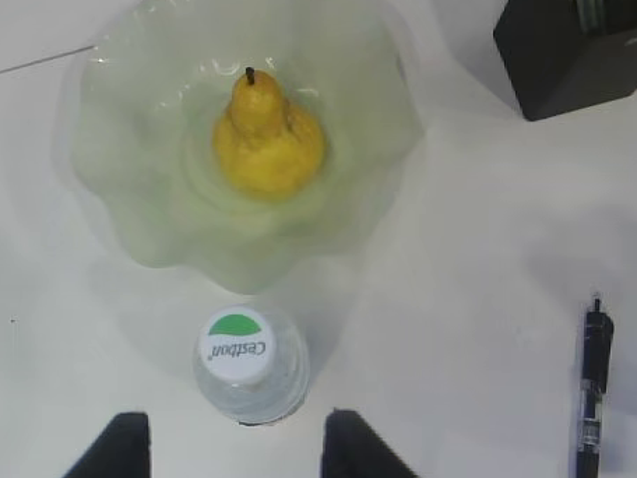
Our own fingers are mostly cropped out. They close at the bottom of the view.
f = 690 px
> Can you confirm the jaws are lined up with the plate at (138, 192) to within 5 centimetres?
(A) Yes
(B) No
B
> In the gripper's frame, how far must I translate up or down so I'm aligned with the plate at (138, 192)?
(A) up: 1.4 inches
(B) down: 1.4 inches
B
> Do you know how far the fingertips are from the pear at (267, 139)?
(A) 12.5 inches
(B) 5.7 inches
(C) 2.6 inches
A
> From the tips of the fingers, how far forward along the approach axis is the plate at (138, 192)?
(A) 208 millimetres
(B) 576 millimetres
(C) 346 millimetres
C
